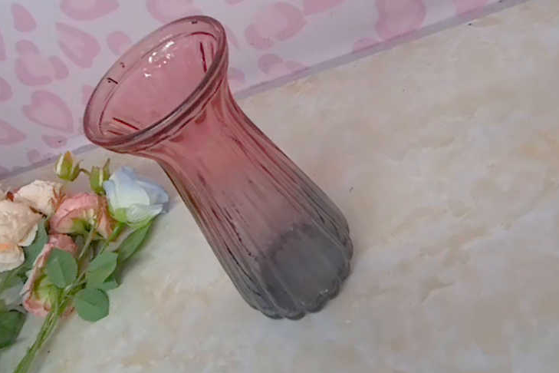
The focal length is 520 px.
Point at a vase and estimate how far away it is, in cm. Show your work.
Position in the image: (288, 266)
Edge pixels: (125, 51), (344, 278)
Apparent span = sqrt((344 - 125)^2 + (278 - 51)^2) = 315 px
Actual span: about 22.2 cm
Distance = focal length * actual span / apparent span = 520 * 22.2 / 315 = 36.6 cm
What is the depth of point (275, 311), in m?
0.401
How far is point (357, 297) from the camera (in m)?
0.401
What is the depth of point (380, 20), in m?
0.584
